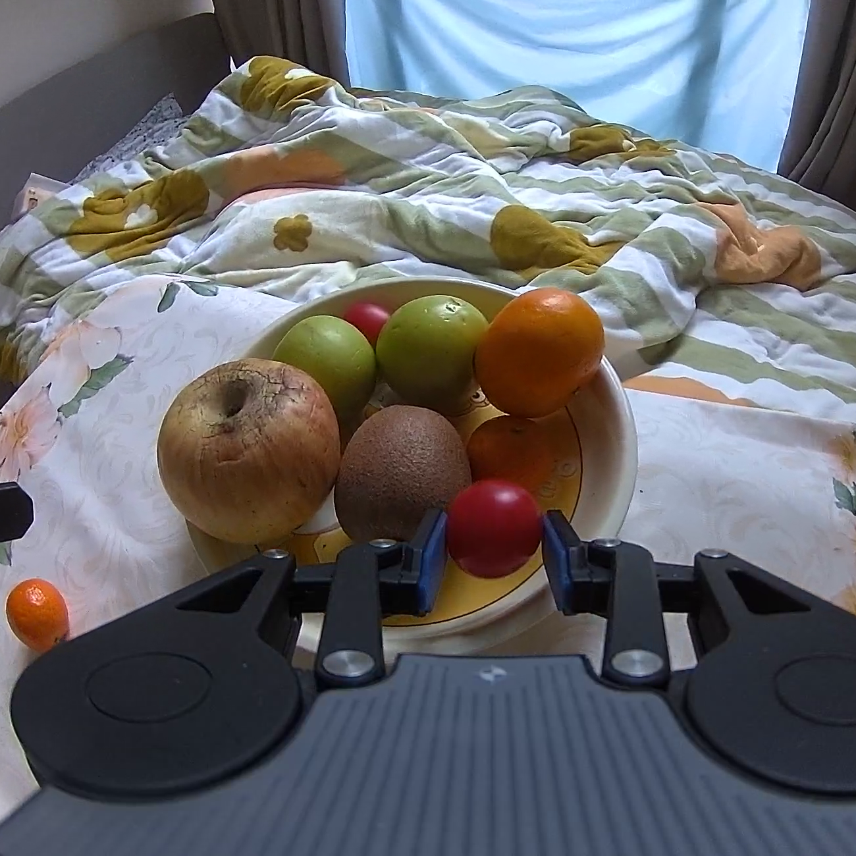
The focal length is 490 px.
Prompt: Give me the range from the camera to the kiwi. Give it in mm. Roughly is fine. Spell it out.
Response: One hundred seventy millimetres.

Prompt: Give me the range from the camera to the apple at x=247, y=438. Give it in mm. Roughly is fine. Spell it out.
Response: One hundred forty-two millimetres.

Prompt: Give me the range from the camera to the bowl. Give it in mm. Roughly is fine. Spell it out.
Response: Two hundred ten millimetres.

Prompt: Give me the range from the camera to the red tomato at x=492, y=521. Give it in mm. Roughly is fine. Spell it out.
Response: One hundred twenty-nine millimetres.

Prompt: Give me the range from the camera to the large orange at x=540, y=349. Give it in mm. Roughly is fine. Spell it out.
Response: One hundred eighty-nine millimetres.

